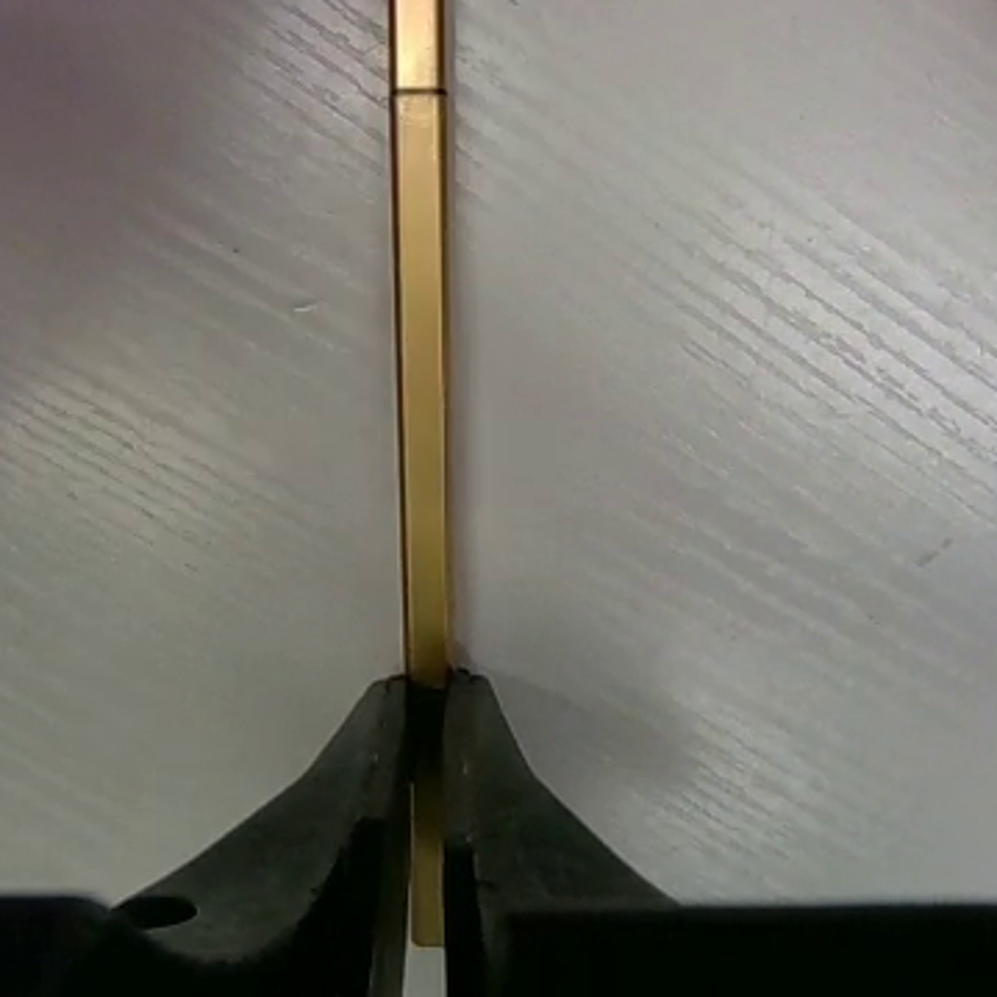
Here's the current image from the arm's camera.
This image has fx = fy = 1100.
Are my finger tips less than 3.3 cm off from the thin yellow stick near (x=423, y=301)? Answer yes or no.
no
